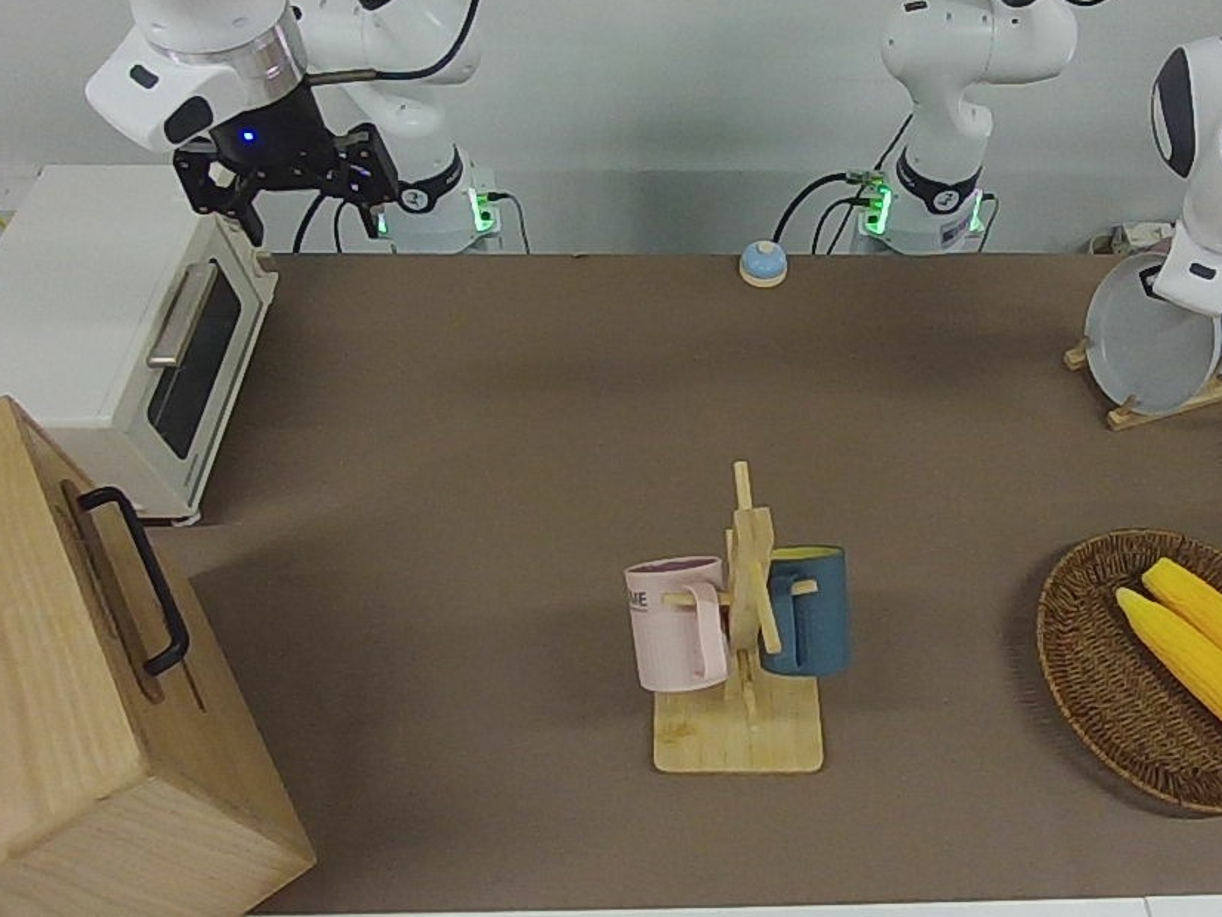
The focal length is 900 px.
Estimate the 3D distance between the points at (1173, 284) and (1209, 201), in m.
0.107
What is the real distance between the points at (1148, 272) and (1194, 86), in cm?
24.5
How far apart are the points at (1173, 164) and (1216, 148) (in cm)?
7.6
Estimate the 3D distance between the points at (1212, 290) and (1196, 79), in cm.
18.9
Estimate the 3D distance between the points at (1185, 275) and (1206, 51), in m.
0.194
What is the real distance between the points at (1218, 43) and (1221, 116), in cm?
8.4
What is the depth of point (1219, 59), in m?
0.745
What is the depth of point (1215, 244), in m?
0.804
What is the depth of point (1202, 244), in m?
0.818
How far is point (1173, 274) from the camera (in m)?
0.838
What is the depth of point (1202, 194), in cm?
75.8
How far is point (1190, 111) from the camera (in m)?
0.755
